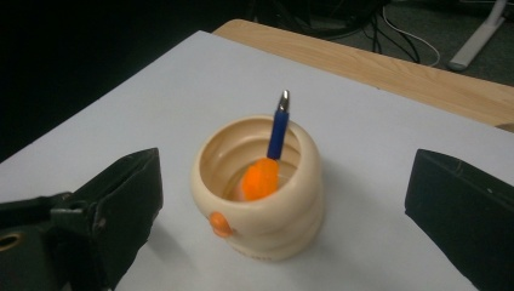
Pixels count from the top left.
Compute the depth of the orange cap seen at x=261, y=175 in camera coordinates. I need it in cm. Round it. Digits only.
18
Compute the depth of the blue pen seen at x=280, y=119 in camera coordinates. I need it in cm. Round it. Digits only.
20
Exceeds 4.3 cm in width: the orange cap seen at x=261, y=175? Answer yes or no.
no
